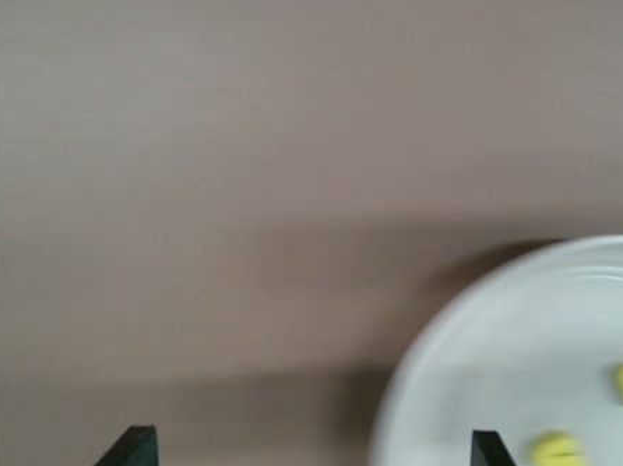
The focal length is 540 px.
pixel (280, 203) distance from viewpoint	23 centimeters
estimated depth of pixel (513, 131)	23 centimeters
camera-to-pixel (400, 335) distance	24 centimeters
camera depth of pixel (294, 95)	22 centimeters
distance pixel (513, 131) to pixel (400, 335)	10 centimeters
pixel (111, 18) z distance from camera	22 centimeters
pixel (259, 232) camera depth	23 centimeters
